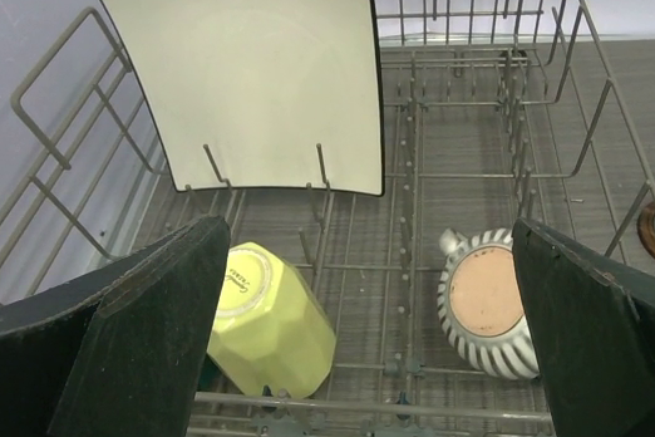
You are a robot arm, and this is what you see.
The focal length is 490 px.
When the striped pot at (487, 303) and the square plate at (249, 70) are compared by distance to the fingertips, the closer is the striped pot.
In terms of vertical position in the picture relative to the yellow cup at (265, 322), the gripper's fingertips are further up.
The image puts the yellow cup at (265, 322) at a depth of 0.296 meters.
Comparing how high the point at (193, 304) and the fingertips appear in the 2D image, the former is lower.
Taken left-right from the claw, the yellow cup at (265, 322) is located 0.066 meters to the left.
